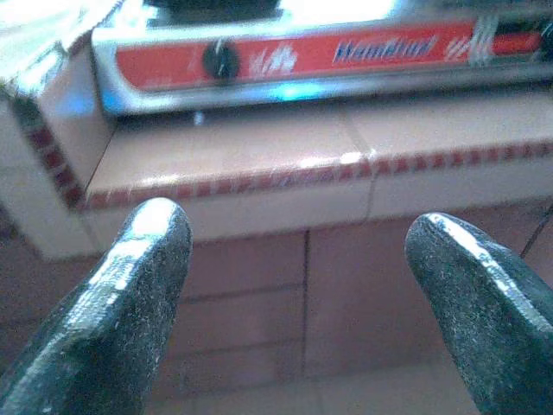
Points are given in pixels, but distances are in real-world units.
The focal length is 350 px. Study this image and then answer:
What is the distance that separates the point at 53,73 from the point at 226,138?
6.65 inches

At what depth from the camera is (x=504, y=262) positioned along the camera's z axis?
0.071 meters

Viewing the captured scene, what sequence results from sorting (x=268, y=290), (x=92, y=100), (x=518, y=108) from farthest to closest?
1. (x=268, y=290)
2. (x=518, y=108)
3. (x=92, y=100)

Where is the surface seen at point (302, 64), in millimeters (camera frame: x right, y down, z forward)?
(25, -160, 397)

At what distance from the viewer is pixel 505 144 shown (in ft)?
1.175

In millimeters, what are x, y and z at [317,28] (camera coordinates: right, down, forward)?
(40, -197, 388)

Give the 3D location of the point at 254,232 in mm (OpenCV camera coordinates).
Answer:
(-29, 29, 376)

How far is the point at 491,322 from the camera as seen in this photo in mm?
67

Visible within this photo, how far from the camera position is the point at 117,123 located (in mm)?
424

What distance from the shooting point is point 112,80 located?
38.6cm

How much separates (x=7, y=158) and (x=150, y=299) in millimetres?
290

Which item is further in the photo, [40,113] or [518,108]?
[518,108]

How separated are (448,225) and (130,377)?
0.258 ft

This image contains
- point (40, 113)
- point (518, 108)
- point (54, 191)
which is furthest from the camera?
point (518, 108)

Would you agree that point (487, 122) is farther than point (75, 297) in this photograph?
Yes

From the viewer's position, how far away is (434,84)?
0.415m

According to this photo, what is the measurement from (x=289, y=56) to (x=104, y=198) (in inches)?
9.76

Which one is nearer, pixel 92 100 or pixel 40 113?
pixel 40 113

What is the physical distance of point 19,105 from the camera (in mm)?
261

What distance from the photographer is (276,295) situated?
1.930 feet

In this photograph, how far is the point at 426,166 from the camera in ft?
1.147

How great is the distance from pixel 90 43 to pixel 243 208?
247 mm

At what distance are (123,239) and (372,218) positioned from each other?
1.115 feet
